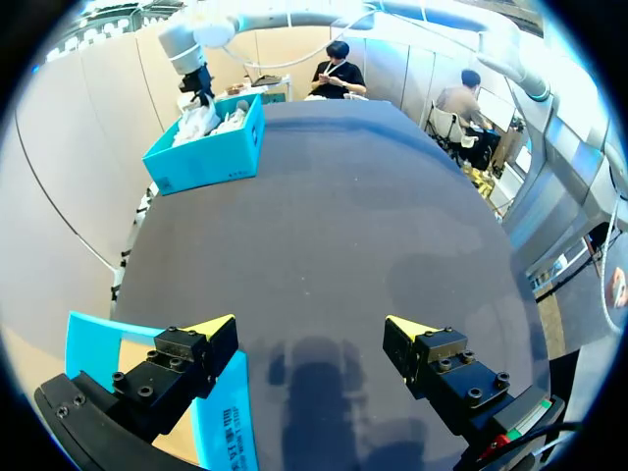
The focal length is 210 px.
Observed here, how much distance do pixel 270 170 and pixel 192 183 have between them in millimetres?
218

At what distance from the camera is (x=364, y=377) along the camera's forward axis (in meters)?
0.24

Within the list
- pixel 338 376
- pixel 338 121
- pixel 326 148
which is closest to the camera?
pixel 338 376

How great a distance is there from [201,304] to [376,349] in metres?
0.29

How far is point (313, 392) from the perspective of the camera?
232 mm

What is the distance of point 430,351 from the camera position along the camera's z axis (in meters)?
0.06

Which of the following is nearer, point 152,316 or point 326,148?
point 152,316

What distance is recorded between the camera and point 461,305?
0.950ft

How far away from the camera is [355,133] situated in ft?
2.08

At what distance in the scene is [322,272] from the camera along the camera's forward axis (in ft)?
1.12

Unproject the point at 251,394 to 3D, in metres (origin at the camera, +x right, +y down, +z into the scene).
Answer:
(-0.086, 0.220, 0.228)

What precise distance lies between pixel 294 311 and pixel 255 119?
0.53m

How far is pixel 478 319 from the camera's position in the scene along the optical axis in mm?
268

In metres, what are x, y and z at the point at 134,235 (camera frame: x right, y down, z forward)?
(-1.641, -0.053, 1.410)

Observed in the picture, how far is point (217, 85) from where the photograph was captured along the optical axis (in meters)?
1.87

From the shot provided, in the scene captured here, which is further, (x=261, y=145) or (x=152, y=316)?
(x=261, y=145)

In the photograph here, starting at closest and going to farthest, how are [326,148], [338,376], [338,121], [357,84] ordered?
[338,376]
[326,148]
[338,121]
[357,84]

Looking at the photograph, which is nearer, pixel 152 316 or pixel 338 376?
pixel 338 376

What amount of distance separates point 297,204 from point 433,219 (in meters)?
0.30

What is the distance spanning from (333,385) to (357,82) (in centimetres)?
208.9

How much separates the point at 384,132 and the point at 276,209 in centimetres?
51.5

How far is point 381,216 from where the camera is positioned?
41.1 cm

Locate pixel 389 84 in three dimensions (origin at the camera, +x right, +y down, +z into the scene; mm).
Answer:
(820, -1655, 1634)
